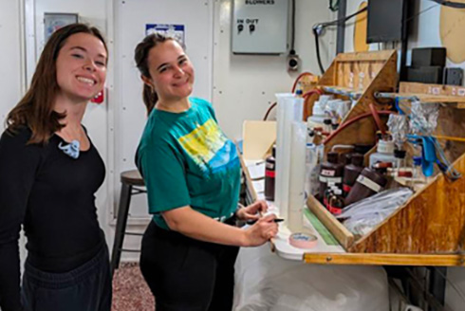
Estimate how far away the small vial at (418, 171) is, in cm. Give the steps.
Opposite edges: (415, 156), (420, 183)
Physical size ≈ 8.2 cm
Size in the image = √((420 − 415)² + (183 − 156)²) = 27 px
Focal length ≈ 510 px
Distance = focal length × physical size / size in the image = 510 × 8.2 / 27 = 154.9 cm
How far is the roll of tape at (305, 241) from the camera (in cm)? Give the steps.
Opposite edges: (289, 239), (317, 241)
Physical size ≈ 7.8 cm
Size in the image = √((317 − 289)² + (241 − 239)²) = 28 px
Distance = focal length × physical size / size in the image = 510 × 7.8 / 28 = 142.1 cm
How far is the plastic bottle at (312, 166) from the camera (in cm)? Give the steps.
Opposite edges: (312, 143), (311, 193)
Physical size ≈ 18.5 cm
Size in the image = √((312 − 311)² + (193 − 143)²) = 50 px
Distance = focal length × physical size / size in the image = 510 × 18.5 / 50 = 188.7 cm
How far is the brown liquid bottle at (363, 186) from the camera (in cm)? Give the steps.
Opposite edges: (368, 167), (345, 205)
Physical size ≈ 13.8 cm
Size in the image = √((368 − 345)² + (205 − 167)²) = 44 px
Distance = focal length × physical size / size in the image = 510 × 13.8 / 44 = 160.0 cm
